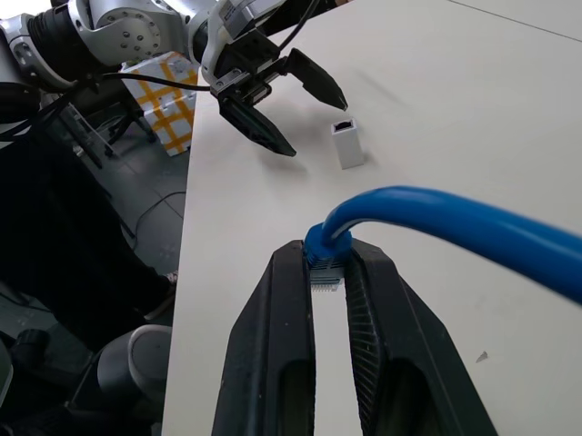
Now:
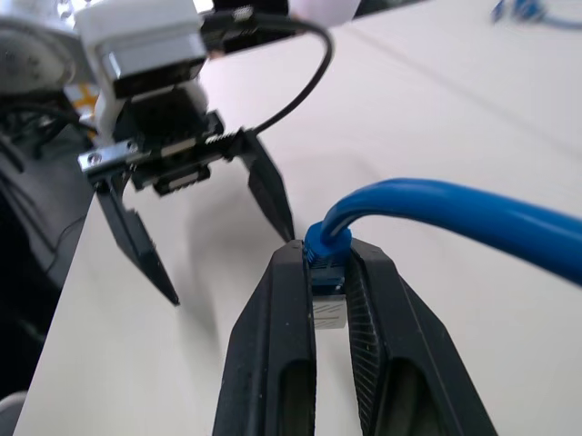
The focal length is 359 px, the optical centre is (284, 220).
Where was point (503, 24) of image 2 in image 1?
out of view
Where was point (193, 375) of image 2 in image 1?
hidden
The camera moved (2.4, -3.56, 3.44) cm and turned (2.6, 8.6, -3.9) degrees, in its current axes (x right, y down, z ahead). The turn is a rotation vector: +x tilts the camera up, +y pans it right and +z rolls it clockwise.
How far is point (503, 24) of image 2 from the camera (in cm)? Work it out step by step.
Same point in image 1: out of view, so can't triangulate
Depth by eye ≈ 51.1 cm
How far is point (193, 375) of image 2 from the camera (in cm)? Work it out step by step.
Same point in image 1: hidden, so can't triangulate
Depth by eye ≈ 19.2 cm
